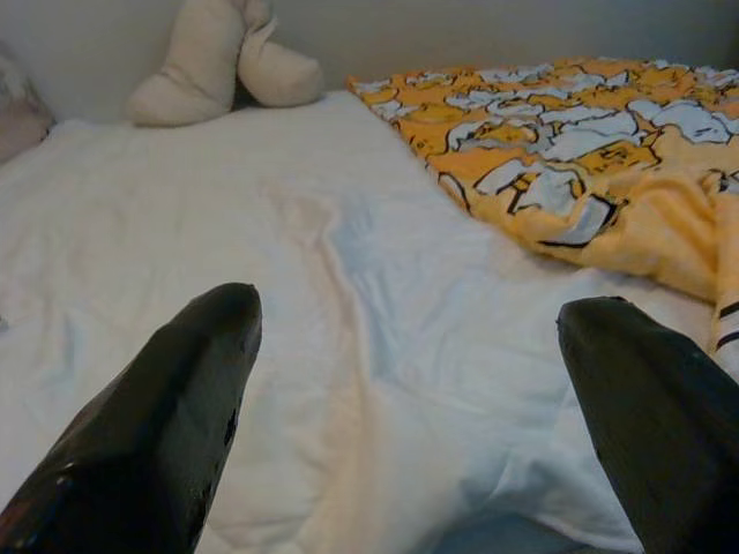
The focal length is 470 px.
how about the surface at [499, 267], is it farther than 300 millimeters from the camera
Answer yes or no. yes
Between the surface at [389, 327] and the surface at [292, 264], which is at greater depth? the surface at [292, 264]
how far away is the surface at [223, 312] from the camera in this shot around 86 millimeters
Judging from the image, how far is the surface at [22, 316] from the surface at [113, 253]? around 122 millimeters
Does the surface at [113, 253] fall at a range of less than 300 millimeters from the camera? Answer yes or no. no
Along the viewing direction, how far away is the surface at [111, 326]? around 401 millimeters
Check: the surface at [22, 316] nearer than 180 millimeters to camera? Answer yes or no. no
